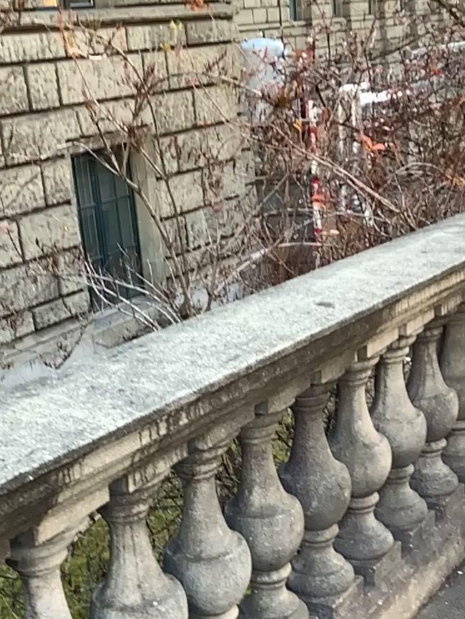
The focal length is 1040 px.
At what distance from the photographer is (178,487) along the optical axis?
2153 mm

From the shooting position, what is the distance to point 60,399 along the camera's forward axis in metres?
1.79

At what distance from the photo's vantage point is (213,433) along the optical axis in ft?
7.16

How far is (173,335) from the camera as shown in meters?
2.22

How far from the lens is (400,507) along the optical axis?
122 inches

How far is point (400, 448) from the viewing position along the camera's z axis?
10.2 feet

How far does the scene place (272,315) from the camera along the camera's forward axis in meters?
2.37

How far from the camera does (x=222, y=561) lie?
234 centimetres

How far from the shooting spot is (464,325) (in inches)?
137
